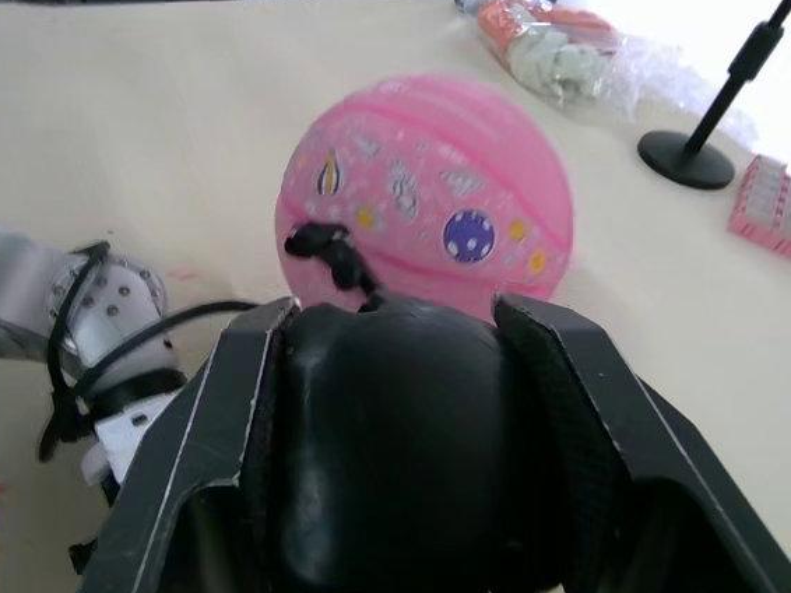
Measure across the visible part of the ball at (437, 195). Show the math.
Actual size ~ 16.2 cm
Edge pixels: (282, 183), (572, 206)
Size in the image = sqrt((572 - 282)**2 + (206 - 183)**2) = 291 px
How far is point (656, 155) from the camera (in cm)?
59.3
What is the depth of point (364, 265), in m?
0.250
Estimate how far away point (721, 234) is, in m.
0.525
